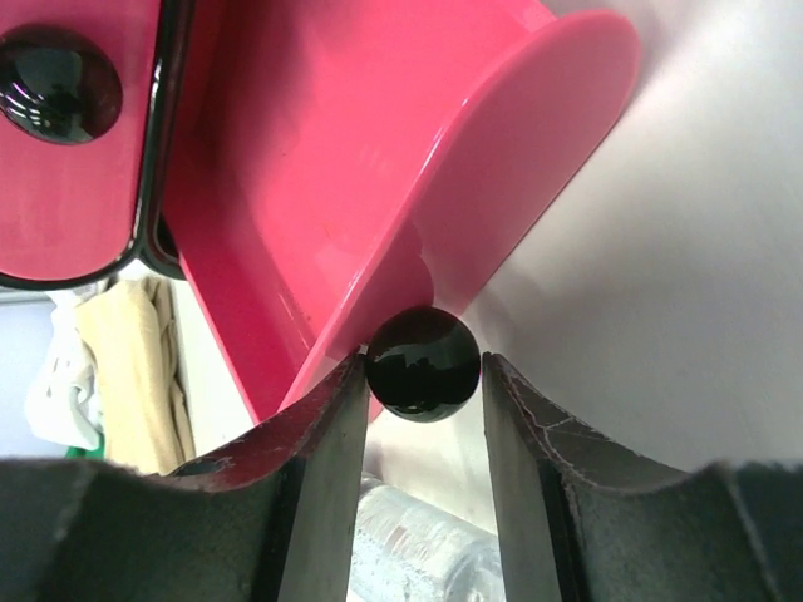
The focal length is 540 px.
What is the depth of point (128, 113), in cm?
17.3
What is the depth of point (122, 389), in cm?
47.0
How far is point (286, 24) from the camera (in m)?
0.21
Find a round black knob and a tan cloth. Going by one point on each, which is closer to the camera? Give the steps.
Round black knob: pixel (53, 80), depth ≈ 14.6 cm
Tan cloth: pixel (127, 326), depth ≈ 41.9 cm
Compare the depths: 14.6 < 41.9
Closer to the camera: round black knob
